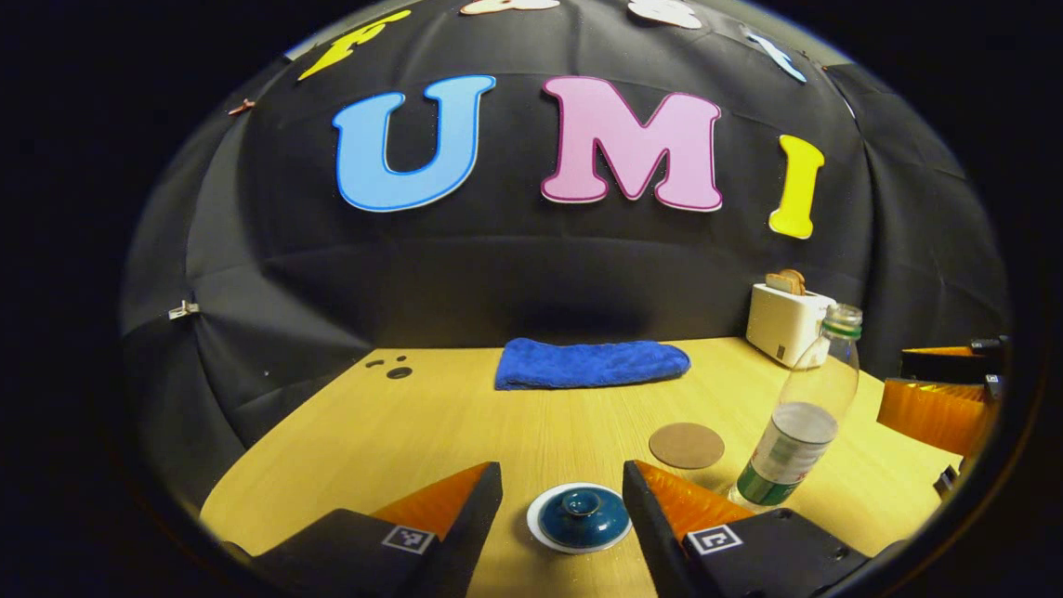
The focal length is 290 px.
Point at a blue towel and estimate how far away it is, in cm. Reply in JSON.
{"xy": [540, 365], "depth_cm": 53.5}
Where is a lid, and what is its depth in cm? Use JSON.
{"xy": [577, 518], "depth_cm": 16.0}
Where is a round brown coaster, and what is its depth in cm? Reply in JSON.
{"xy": [685, 444], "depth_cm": 30.8}
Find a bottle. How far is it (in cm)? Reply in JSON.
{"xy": [767, 486], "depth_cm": 15.6}
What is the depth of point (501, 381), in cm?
48.5
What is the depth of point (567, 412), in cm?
41.3
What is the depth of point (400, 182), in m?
0.427
